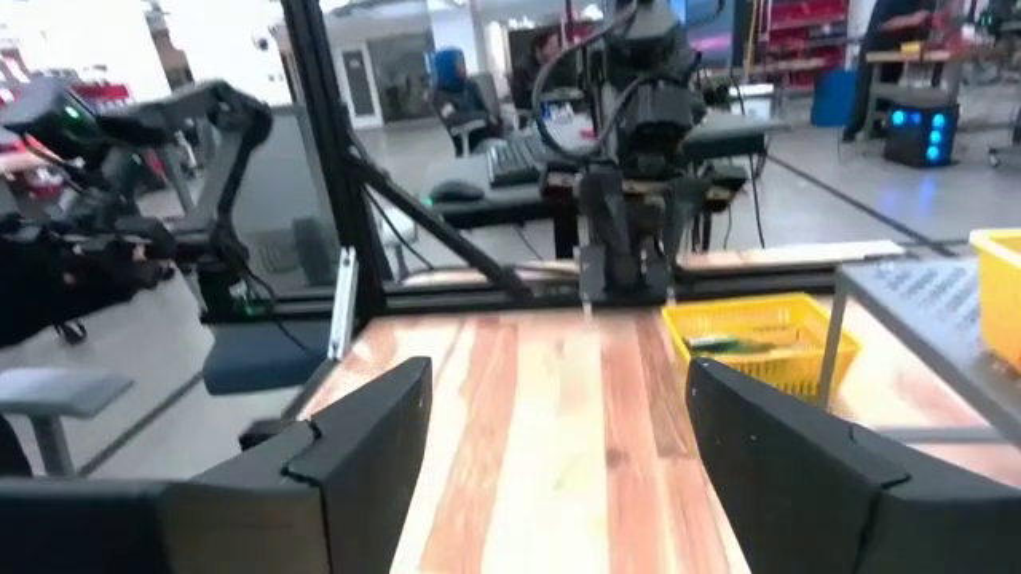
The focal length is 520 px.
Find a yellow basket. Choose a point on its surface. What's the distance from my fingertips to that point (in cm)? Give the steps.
Where the fingertips would meet: at (562, 378), depth ≈ 10.9 cm
Yellow basket: at (994, 241), depth ≈ 24.6 cm
Ahead = object depth - fingertip depth = 24.6 - 10.9 = 13.7 cm
Right of the fingertips ≈ 22.0 cm
Down from the fingertips ≈ -4.2 cm
Total distance = sqrt(ahead^2 + right^2 + down^2) = sqrt(13.7^2 + 22.0^2 + (-4.2)^2) = 26.3 cm
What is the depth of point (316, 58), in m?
0.62
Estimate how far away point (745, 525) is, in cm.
8.4
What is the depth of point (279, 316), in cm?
77.5
